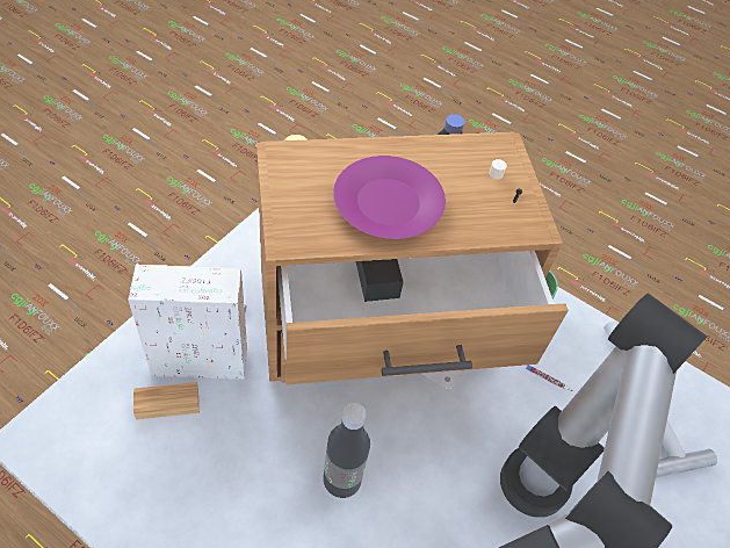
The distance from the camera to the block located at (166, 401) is 112.6 cm.
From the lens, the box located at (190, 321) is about 104.5 cm away.
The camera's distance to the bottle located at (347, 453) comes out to 96.7 cm.
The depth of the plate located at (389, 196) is 101.2 cm.
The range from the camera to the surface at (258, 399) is 117.2 cm.
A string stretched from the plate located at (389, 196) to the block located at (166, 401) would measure 48.1 cm.
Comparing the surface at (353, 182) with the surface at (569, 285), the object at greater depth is the surface at (569, 285).
